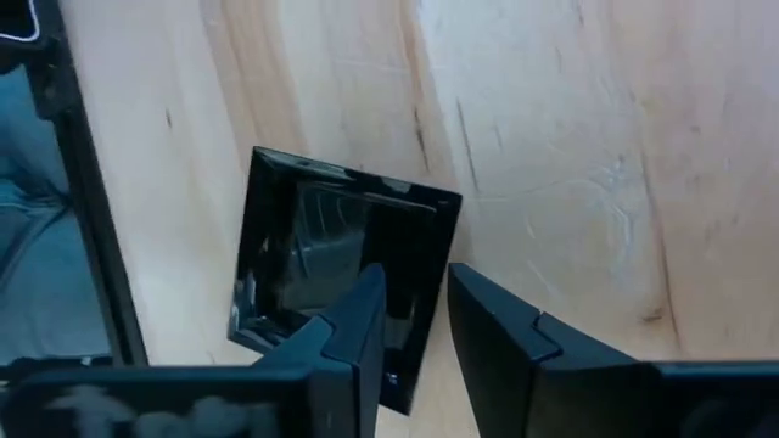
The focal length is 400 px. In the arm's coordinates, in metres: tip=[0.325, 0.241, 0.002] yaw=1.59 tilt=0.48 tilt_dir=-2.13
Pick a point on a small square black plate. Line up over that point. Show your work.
Small square black plate: pixel (336, 219)
Where the gripper would land: (431, 280)
Error right in the picture ≈ -0.031 m
Error up in the picture ≈ 0.016 m
Picture right, in the arm's axes = (cos(yaw), sin(yaw)) = (cos(1.59), sin(1.59)) = (-0.019, 1.000)
Picture up, in the arm's axes = (-sin(yaw), cos(yaw)) = (-1.000, -0.019)
Move = error right × picture right + error up × picture up = -0.031 × (-0.019, 1.000) + 0.016 × (-1.000, -0.019) = (-0.015, -0.031) m
Target = tip + move = (0.325, 0.241) + (-0.015, -0.031) = (0.310, 0.210) m
Length of the move = √((-0.015)² + (-0.031)²) = 0.034 m
Already lined up (within 0.02 m)? 0.034 ≥ 0.02, so no
